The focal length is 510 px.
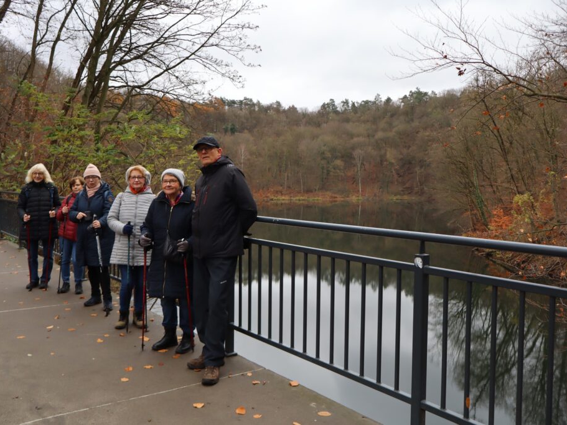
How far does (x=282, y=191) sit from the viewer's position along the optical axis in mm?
79818

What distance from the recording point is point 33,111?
44.2ft

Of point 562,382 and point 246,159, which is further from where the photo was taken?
point 246,159

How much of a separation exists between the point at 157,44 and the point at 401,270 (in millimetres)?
13733

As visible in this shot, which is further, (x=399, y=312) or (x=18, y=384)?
(x=18, y=384)

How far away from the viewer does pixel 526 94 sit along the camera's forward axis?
10.7 meters

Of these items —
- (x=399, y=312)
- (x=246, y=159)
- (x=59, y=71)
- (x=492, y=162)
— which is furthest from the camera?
(x=246, y=159)

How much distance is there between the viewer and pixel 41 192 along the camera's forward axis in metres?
7.14

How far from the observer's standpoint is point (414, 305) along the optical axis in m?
2.98

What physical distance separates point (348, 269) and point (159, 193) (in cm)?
212

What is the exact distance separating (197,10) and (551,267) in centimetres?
1134

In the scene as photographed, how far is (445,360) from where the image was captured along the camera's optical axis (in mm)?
2764

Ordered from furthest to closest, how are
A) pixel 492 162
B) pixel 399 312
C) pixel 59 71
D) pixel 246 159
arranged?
pixel 246 159, pixel 492 162, pixel 59 71, pixel 399 312

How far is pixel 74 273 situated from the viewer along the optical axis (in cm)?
672

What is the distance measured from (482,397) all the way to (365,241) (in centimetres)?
2019

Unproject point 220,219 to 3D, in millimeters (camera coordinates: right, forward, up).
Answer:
(-467, 3713, -50)

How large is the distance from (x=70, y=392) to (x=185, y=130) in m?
9.32

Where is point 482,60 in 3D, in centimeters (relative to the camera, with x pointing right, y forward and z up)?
(421, 1078, 323)

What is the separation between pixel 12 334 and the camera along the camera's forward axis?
16.3ft

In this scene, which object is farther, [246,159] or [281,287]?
[246,159]

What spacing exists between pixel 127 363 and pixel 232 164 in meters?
1.88

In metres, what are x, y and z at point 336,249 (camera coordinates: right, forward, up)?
(2.97, 28.51, -2.07)

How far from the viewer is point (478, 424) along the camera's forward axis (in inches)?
101
